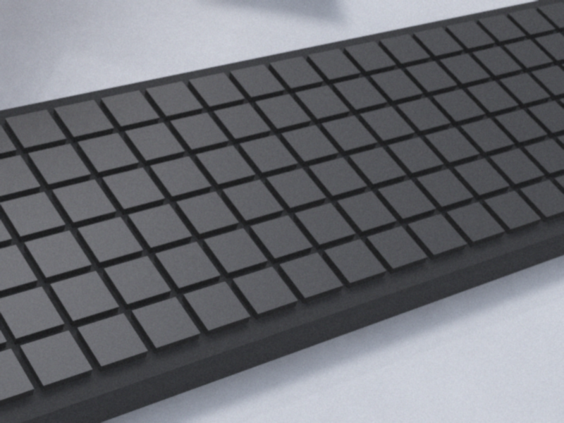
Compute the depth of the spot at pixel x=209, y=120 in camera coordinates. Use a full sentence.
In camera coordinates, the spot at pixel x=209, y=120 has a depth of 47.5 centimetres.

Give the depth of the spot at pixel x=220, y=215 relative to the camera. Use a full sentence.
In this image, the depth of the spot at pixel x=220, y=215 is roughly 44.0 centimetres.

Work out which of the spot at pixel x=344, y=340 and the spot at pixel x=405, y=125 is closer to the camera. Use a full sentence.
In the depth comparison of the spot at pixel x=344, y=340 and the spot at pixel x=405, y=125, the closer one is the spot at pixel x=344, y=340.

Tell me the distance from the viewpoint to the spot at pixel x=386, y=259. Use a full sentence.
From the viewpoint of this photo, the spot at pixel x=386, y=259 is 44.5 centimetres away.

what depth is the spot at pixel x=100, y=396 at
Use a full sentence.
The distance from the camera to the spot at pixel x=100, y=396 is 37.8 centimetres.

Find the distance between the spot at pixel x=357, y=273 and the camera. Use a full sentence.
Relative to the camera, the spot at pixel x=357, y=273 sits at a depth of 43.7 centimetres.

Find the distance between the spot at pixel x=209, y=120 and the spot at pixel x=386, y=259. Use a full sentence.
The estimated distance from the spot at pixel x=386, y=259 to the spot at pixel x=209, y=120 is 8.7 centimetres.

